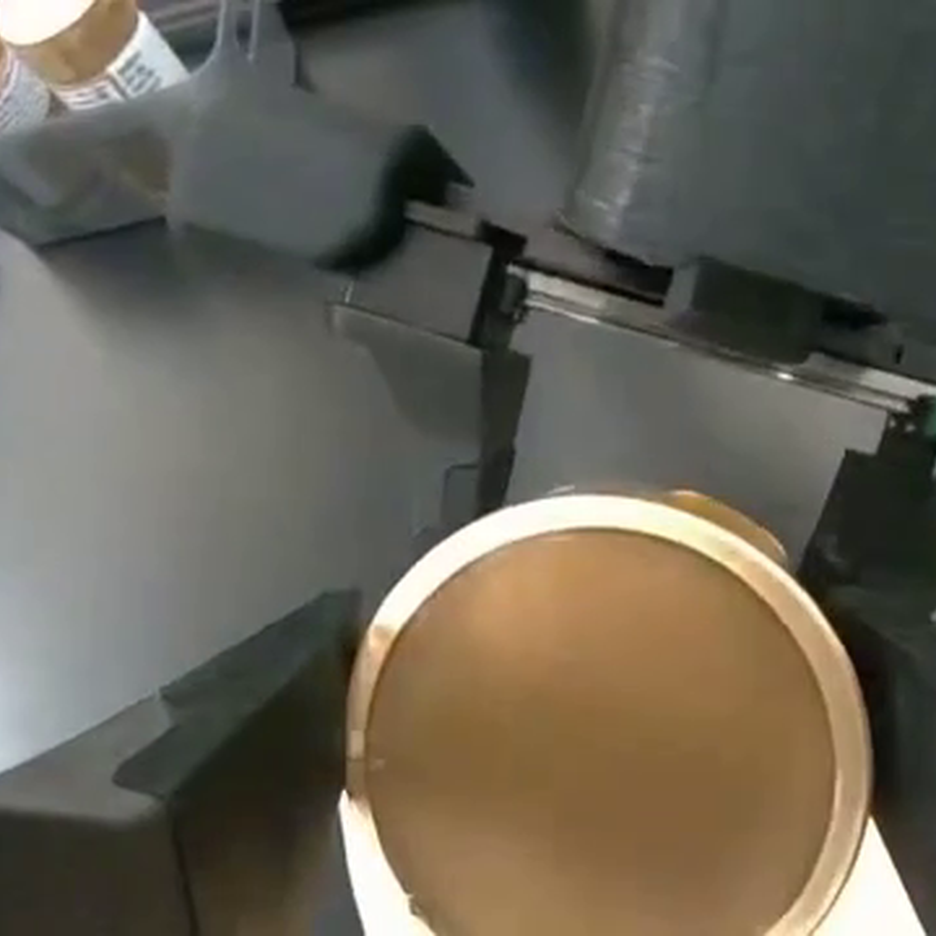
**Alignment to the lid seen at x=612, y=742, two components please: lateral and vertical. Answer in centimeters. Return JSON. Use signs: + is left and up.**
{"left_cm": 0.0, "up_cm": -0.4}

